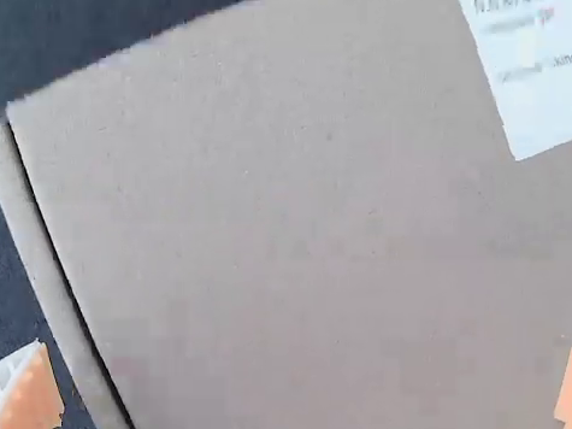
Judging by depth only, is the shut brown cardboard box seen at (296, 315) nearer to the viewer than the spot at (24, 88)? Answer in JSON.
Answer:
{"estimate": true}
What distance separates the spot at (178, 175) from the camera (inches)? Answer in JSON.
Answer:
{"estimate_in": 4.7}
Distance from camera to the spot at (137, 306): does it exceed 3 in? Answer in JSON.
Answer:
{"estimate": true}
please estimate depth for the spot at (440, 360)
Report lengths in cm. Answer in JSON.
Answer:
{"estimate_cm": 13.0}
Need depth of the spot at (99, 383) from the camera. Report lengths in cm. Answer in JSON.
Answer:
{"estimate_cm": 11.6}
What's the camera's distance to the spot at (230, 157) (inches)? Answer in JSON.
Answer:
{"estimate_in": 4.7}
